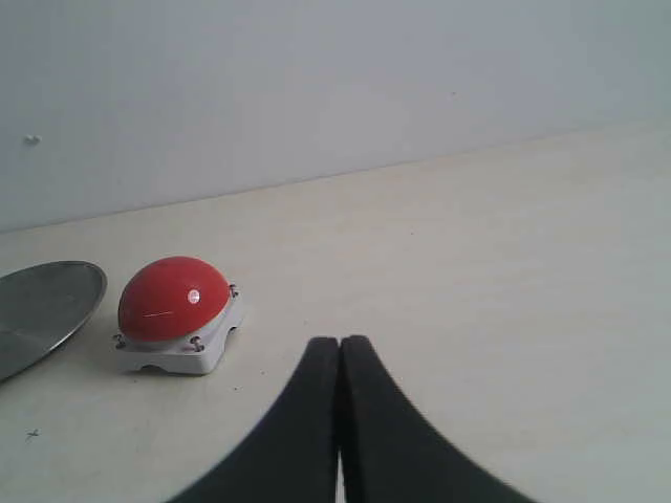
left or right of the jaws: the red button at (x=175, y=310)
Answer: left
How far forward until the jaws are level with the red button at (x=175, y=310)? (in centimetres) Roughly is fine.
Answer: roughly 26 cm
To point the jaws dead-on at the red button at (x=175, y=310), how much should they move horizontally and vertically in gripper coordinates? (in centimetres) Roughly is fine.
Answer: left: 12 cm; down: 12 cm
